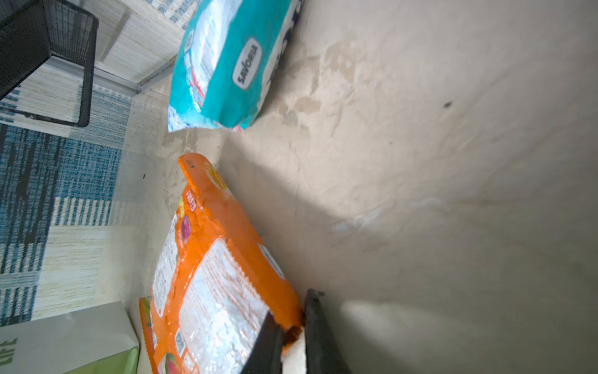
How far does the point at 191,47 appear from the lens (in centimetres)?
14.0

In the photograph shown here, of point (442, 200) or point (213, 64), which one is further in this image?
point (213, 64)

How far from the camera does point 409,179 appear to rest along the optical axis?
7.9 cm

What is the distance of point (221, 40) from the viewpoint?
10.9 centimetres

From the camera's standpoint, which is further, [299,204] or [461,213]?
[299,204]

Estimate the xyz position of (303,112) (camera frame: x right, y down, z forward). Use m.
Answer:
(0.004, -0.038, 0.120)

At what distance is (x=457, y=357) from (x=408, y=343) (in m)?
0.01

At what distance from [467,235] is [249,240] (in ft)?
0.29

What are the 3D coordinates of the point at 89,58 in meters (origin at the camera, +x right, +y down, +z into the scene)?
(-0.241, -0.138, 0.244)

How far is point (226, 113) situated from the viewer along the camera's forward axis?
0.11 m

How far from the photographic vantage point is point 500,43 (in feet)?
0.22

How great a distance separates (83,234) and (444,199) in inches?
32.40

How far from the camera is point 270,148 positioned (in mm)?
134

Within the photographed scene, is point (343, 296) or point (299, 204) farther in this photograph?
point (299, 204)

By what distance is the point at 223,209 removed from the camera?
120mm

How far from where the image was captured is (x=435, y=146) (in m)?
0.07

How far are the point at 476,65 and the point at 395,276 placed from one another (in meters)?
0.07

